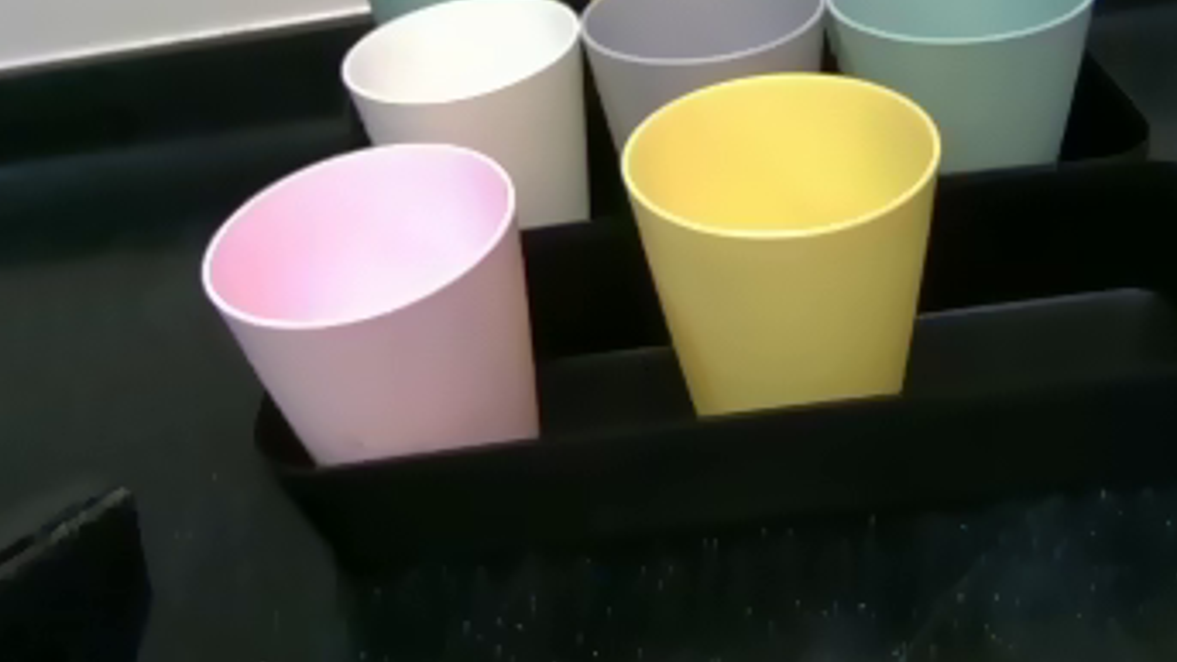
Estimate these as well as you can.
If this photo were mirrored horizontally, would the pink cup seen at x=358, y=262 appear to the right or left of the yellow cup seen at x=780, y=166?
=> Right.
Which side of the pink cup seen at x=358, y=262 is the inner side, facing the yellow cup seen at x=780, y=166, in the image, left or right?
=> Right.
